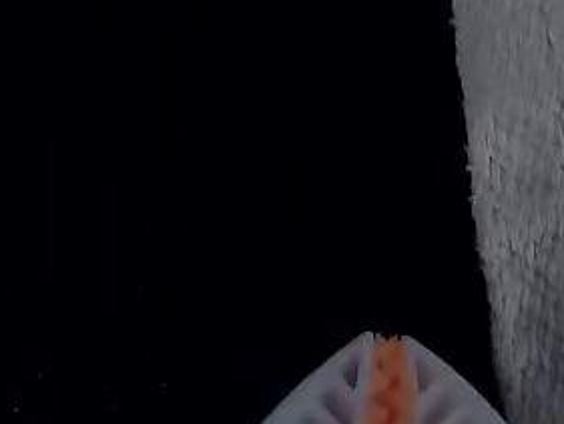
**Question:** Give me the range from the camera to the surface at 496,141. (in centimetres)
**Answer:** 13.0 cm

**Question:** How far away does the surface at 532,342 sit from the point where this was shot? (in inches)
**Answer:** 4.9 in

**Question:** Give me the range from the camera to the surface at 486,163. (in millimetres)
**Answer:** 129 mm

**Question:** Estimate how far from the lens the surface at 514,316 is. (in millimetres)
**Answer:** 125 mm

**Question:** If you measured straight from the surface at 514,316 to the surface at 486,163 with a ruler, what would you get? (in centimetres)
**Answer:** 1.8 cm

